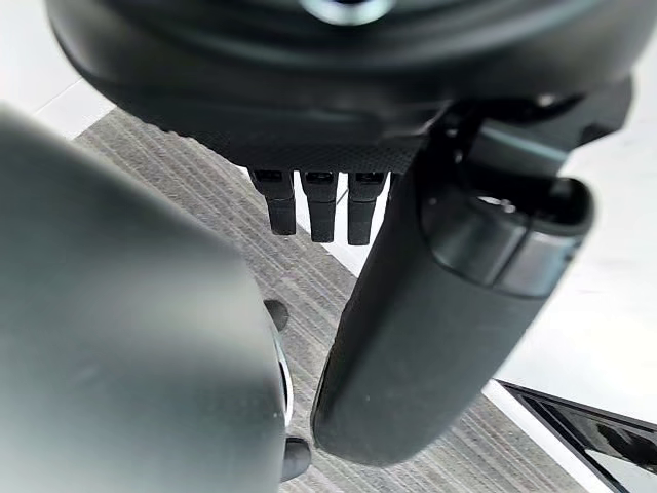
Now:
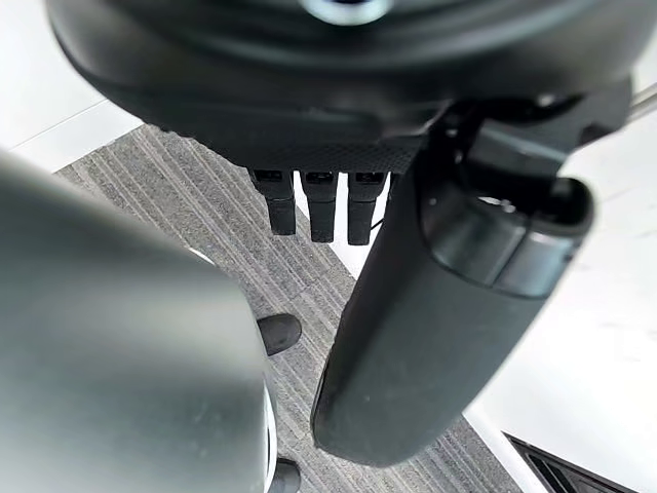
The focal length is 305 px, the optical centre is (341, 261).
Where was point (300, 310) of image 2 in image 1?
[283, 295]
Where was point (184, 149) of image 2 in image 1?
[135, 148]
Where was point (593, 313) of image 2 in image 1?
hidden
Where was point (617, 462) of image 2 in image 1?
[602, 391]
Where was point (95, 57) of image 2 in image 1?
on the gripper
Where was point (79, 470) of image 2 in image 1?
out of view
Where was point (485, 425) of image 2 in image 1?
hidden
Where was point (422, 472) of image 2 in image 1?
hidden
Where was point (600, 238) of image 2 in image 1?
hidden
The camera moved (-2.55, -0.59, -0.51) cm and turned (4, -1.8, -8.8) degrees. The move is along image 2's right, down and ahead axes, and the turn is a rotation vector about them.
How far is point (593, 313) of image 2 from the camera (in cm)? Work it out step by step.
Same point in image 1: hidden, so can't triangulate
Depth ~ 23.9 cm
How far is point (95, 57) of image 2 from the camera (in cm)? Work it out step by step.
Same point in image 1: it moves with the camera, so can't triangulate
Depth ~ 4.6 cm
